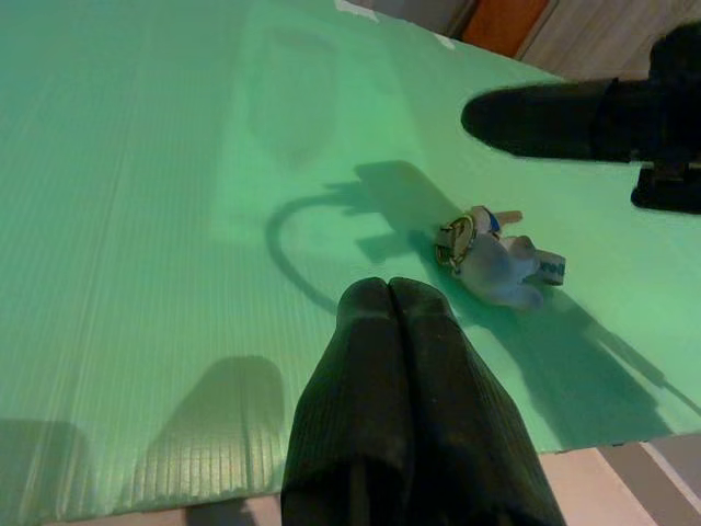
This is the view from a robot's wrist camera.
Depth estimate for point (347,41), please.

0.385 m.

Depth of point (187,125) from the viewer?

0.229 m.

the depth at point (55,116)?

0.201 m.

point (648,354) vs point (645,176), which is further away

Point (648,354).

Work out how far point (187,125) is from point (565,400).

0.225 m.

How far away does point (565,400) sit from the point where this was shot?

0.198 m.

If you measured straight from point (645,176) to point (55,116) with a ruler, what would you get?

0.244 m.

